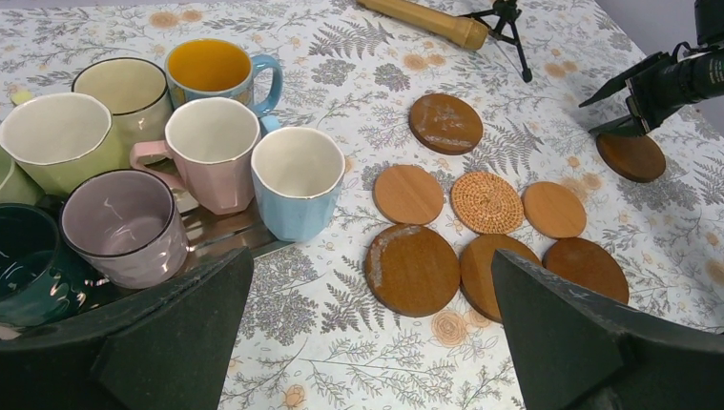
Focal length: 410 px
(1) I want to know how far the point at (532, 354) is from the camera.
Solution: 11.0 centimeters
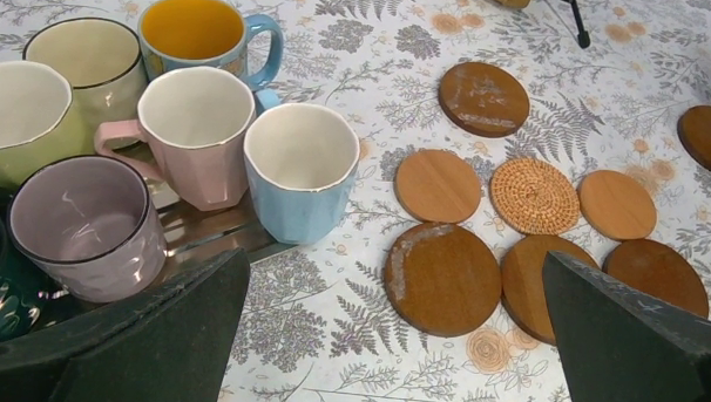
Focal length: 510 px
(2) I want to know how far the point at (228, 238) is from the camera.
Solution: 45.9 centimeters
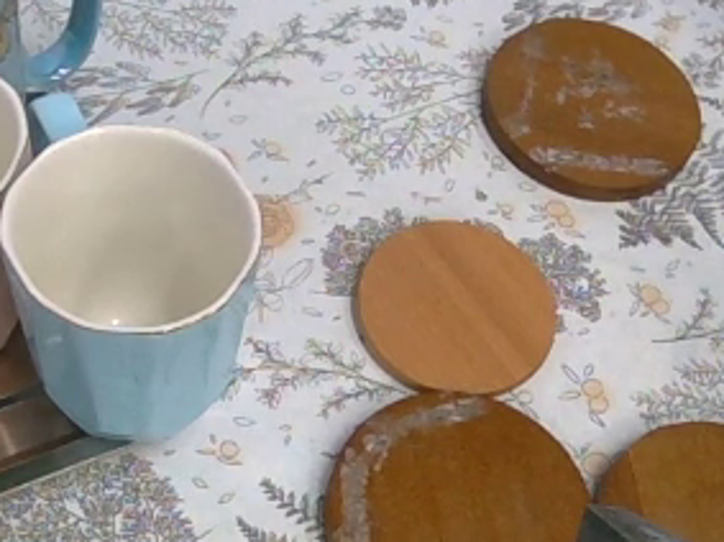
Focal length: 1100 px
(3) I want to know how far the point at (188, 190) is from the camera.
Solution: 37.9 centimeters
